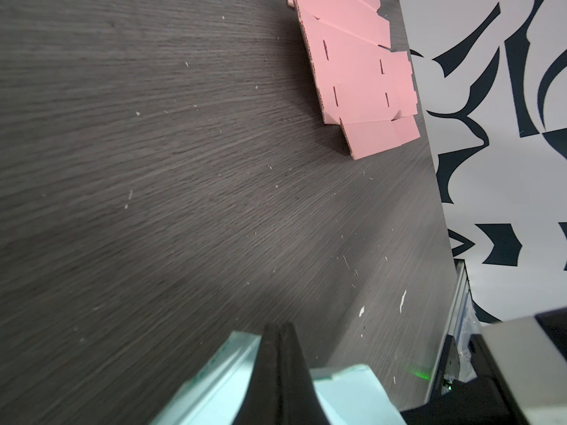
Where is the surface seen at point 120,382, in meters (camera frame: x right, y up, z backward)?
(-0.075, -0.072, -0.110)

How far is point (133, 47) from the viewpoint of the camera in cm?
11.9

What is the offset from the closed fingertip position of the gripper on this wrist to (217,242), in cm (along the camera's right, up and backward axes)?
(-3.8, 3.0, -5.1)

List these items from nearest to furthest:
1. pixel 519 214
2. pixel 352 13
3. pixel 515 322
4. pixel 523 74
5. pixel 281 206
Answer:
pixel 515 322, pixel 281 206, pixel 352 13, pixel 523 74, pixel 519 214

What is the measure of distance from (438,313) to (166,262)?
48.3 cm

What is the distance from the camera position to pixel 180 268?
131 millimetres

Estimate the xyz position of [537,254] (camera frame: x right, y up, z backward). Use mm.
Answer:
(516, -80, -500)

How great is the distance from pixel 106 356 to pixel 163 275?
1.49 inches

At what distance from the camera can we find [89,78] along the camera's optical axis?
0.347 feet

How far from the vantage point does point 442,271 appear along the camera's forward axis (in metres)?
0.476

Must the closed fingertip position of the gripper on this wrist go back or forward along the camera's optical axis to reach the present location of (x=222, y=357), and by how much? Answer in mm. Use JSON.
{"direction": "forward", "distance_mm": 48}

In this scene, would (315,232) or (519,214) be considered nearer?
(315,232)

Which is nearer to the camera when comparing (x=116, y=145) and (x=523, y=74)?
(x=116, y=145)

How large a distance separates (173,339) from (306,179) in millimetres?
146

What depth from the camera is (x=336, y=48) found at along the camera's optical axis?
25.5cm

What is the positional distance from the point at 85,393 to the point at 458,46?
25.76 inches

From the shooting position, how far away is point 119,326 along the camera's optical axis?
4.35 inches

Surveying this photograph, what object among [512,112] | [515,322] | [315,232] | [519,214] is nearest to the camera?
[515,322]

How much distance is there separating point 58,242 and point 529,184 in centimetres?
67.5

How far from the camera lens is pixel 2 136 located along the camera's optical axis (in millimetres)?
87

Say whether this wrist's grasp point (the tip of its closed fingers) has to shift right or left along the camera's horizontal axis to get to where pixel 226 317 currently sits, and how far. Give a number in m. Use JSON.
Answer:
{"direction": "left", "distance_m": 0.032}

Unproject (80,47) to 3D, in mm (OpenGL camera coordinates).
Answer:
(-93, 71, -104)

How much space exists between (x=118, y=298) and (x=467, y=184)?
0.641 m

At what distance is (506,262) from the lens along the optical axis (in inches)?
21.30

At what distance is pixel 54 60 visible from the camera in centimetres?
9.8

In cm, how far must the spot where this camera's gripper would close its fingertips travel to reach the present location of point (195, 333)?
6.3

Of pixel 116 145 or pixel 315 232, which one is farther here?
pixel 315 232
